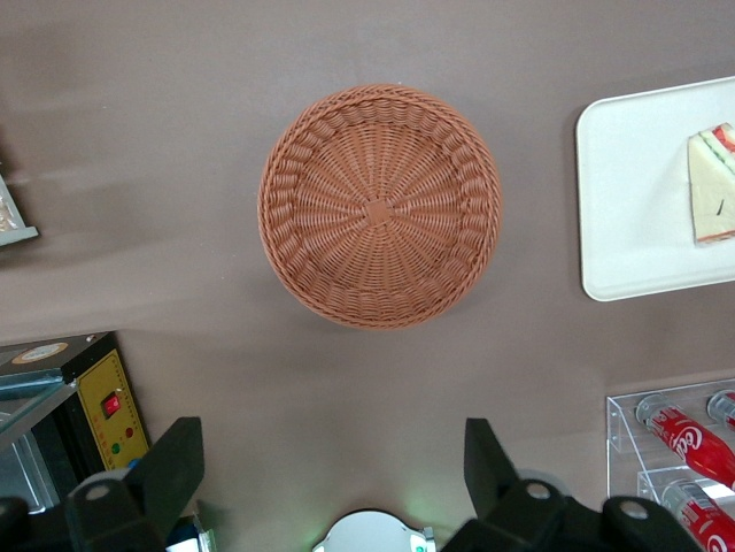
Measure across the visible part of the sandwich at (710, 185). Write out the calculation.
Physical size ≈ 14.8 cm
Endpoints: (710, 130), (710, 243)
Size in the image = 243 - 130 = 113 px
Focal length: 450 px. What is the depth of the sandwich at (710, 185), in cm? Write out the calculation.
Depth = focal length × physical size / size in the image = 450 × 14.8 / 113 = 58.9 cm
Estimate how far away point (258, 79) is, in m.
0.54
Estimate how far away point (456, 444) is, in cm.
68.7
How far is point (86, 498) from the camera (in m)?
0.10
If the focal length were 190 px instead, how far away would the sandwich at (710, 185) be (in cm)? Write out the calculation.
Depth = focal length × physical size / size in the image = 190 × 14.8 / 113 = 24.9 cm
